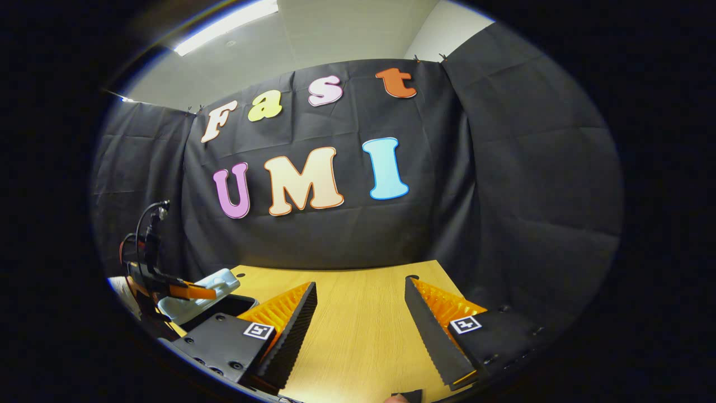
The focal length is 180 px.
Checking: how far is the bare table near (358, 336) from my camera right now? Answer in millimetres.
357 mm
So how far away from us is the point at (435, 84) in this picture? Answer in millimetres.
716 mm
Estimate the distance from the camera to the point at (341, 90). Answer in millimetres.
749 mm
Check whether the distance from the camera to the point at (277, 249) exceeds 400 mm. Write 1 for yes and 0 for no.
1
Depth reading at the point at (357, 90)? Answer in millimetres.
748 mm
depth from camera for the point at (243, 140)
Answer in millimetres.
762 mm
